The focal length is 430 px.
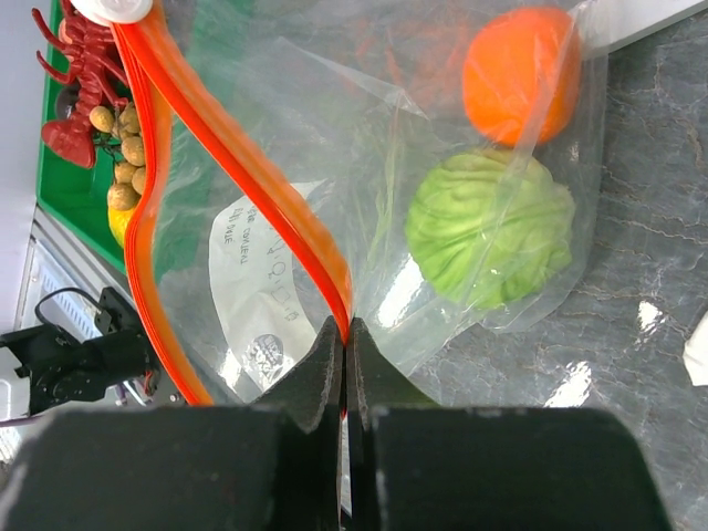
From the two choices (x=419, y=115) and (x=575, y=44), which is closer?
(x=575, y=44)

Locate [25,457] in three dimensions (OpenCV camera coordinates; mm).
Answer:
(-25, 15, 33)

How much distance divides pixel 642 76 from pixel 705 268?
121mm

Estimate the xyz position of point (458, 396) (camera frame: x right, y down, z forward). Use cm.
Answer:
(8.6, 10.5, 34.9)

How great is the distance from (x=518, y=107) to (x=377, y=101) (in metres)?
0.138

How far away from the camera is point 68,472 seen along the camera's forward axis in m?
0.031

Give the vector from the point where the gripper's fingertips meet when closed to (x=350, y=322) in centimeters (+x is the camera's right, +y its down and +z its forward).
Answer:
(0.1, -0.3, -1.4)

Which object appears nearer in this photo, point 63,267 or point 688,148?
point 688,148

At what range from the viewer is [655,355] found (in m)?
0.275

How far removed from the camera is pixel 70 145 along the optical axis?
44.2cm

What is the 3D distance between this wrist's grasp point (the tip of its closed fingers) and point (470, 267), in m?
0.115

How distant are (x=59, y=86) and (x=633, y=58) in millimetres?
555

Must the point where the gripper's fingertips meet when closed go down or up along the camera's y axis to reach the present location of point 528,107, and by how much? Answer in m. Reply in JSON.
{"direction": "up", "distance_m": 0.103}

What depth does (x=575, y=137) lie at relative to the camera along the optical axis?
28.2 cm

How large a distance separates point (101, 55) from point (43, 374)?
1.038 feet

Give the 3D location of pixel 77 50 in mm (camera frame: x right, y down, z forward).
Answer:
(-269, -213, 421)

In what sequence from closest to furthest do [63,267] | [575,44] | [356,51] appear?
[575,44]
[356,51]
[63,267]

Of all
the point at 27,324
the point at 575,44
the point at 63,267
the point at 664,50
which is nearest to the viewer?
the point at 575,44

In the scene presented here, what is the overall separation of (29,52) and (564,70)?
2.105ft

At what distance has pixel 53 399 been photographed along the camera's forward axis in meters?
0.442

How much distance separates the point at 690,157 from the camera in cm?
25.3

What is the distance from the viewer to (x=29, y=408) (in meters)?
0.425

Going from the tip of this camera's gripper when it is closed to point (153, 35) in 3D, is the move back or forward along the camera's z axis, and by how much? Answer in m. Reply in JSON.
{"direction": "back", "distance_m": 0.028}

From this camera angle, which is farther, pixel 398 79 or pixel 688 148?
pixel 398 79

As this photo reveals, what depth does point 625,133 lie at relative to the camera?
26.8 cm

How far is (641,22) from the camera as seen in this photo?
243 millimetres

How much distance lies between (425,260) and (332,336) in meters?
0.144
